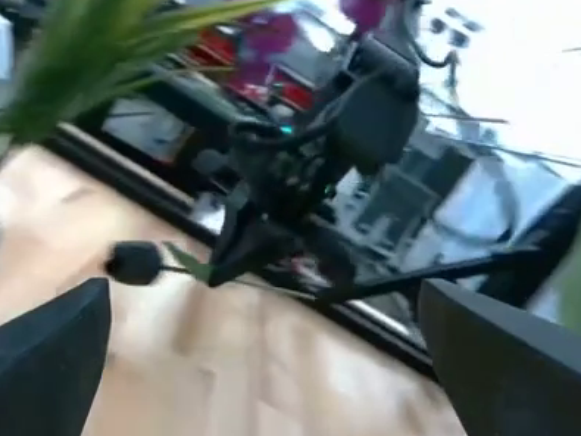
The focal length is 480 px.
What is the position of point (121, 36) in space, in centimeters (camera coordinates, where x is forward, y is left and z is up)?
(20.6, 7.7, 8.2)

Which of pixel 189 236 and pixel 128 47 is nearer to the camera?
pixel 128 47

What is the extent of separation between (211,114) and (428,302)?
90.7cm

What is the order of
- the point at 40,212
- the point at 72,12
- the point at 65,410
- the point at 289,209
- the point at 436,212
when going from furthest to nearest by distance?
the point at 436,212 → the point at 40,212 → the point at 289,209 → the point at 72,12 → the point at 65,410

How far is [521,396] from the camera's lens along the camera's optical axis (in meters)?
0.081

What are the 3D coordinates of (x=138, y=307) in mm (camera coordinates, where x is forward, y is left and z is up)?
(415, 136, -80)

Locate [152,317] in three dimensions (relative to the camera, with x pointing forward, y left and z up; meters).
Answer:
(0.414, 0.124, -0.089)

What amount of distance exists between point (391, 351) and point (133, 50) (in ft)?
2.036

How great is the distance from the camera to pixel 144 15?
0.205 meters

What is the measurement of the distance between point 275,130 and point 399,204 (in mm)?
3900

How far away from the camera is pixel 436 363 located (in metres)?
0.105

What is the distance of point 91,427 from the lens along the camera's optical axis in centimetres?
26.6

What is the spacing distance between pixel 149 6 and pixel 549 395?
0.202 m

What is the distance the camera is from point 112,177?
636 millimetres

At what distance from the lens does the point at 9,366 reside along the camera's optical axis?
6.1cm

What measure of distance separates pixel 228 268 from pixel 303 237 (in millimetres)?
78

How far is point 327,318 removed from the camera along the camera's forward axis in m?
0.696

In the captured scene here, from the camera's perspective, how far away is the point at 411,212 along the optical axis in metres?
4.176

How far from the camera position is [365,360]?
0.641 meters

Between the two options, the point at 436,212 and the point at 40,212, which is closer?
the point at 40,212

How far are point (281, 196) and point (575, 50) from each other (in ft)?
13.736

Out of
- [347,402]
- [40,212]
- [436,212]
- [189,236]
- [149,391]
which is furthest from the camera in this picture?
[436,212]

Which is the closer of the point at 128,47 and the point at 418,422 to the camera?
the point at 128,47
